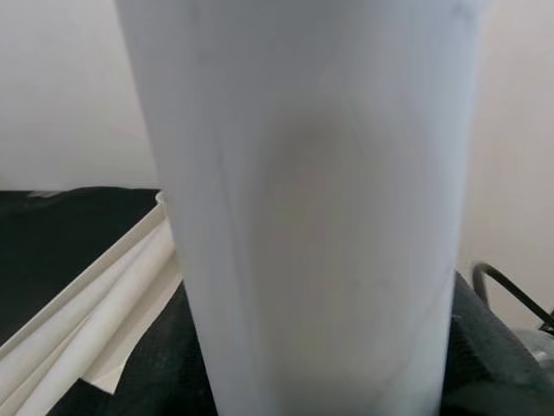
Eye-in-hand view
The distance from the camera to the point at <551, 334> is 276 mm.
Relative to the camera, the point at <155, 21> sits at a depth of 48 mm.
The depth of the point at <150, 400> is 61 mm.
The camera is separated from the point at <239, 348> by 62 mm.
